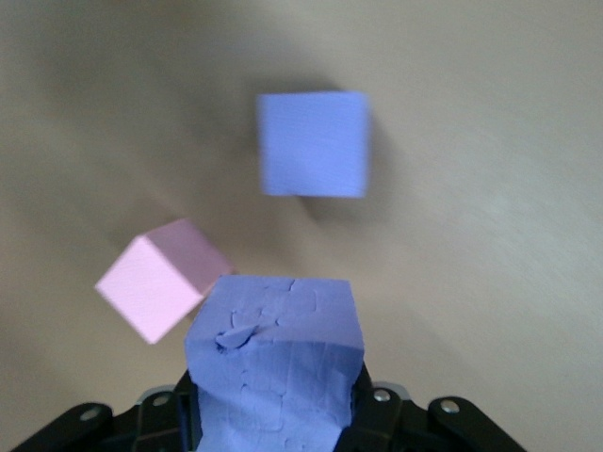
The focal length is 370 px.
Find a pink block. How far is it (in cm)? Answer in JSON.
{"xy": [159, 278], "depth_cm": 25.2}
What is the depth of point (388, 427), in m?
0.095
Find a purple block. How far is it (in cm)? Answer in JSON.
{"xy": [274, 363], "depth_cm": 12.2}
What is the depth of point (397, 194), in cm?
26.7
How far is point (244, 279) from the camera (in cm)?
17.1
